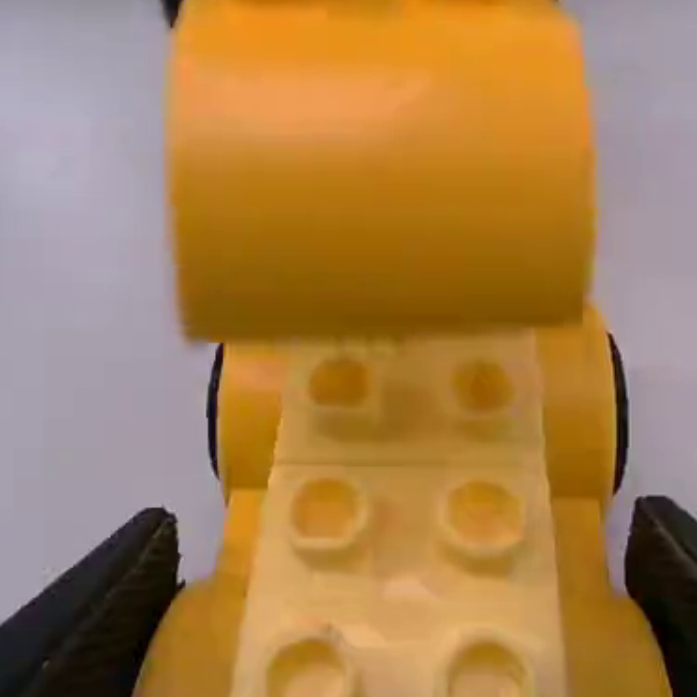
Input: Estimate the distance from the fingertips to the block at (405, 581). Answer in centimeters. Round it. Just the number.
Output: 2
